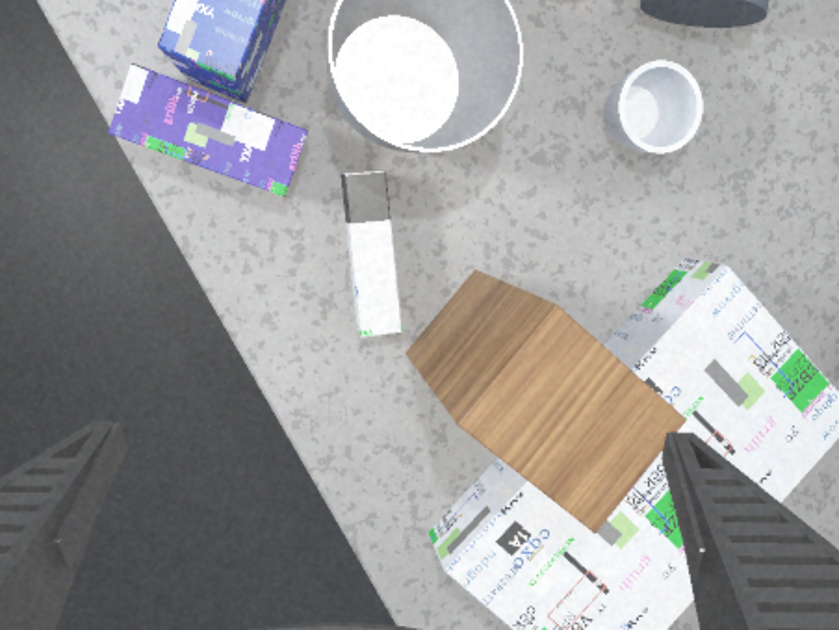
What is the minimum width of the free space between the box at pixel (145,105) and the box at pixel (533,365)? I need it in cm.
11 cm
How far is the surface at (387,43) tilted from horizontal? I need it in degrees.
0 deg
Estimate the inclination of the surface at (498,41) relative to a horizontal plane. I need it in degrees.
88 deg
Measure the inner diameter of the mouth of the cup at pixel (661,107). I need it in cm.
4 cm
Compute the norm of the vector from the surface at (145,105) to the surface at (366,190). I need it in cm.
11 cm
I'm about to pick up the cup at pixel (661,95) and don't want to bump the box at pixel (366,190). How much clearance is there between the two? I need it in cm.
13 cm
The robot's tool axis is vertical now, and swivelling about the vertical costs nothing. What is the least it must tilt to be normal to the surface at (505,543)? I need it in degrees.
0 deg
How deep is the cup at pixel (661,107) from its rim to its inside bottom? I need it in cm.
4 cm
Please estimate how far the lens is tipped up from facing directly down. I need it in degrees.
13 deg
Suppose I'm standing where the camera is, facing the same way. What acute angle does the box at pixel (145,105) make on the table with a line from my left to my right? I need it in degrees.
20 deg
